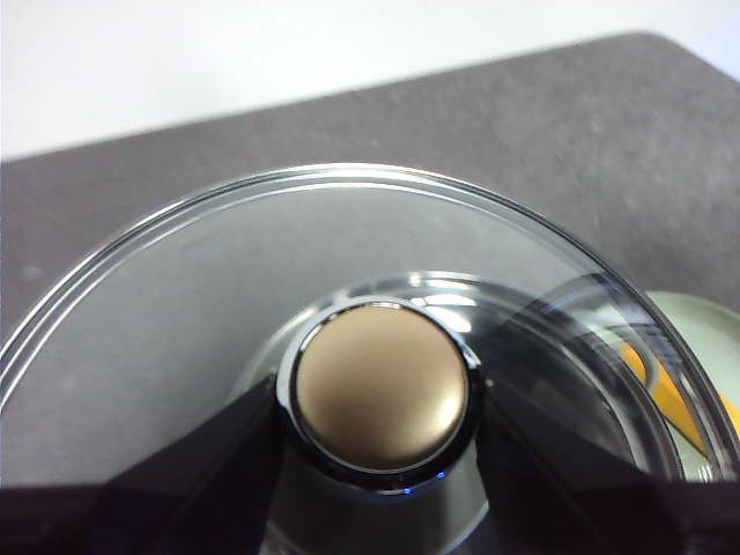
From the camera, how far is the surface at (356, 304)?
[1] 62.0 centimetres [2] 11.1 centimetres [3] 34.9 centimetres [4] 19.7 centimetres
[2] 11.1 centimetres
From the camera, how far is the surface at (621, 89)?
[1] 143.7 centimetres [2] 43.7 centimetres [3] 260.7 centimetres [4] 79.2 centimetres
[4] 79.2 centimetres
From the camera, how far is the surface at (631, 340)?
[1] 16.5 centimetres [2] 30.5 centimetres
[1] 16.5 centimetres
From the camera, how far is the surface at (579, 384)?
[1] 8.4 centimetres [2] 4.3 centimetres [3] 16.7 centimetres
[3] 16.7 centimetres
